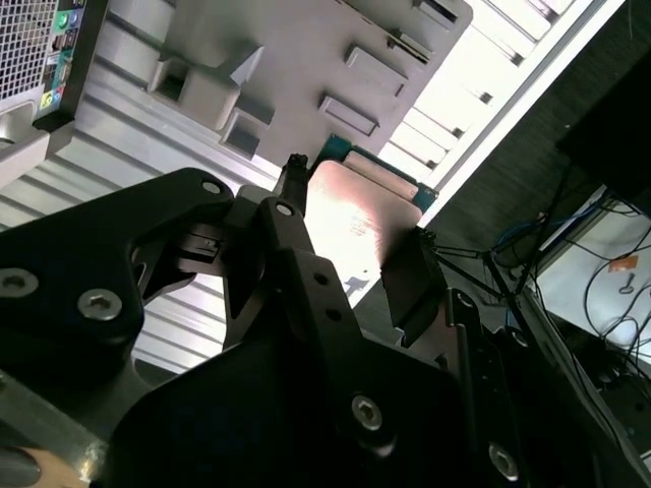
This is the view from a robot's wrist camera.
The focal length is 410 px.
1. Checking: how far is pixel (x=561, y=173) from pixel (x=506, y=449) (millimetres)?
1483 mm
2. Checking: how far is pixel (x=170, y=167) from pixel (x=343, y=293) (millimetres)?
382 mm
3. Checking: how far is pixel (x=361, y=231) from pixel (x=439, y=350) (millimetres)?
58 mm
